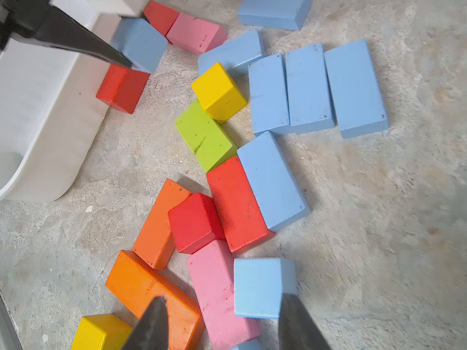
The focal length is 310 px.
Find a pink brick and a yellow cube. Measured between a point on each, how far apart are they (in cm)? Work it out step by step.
Pink brick: pixel (195, 35), depth ≈ 30.6 cm
Yellow cube: pixel (216, 90), depth ≈ 24.9 cm
Difference across the image ≈ 6.2 cm
Depth difference = 30.6 − 24.9 = 5.7 cm
Total distance = √(difference across the image² + depth difference²) = √(6.2² + 5.7²) = 8.4 cm
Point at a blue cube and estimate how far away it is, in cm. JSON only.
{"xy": [265, 279], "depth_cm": 18.1}
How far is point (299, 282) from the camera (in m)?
0.199
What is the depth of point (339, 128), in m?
0.222
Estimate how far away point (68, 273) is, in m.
0.298
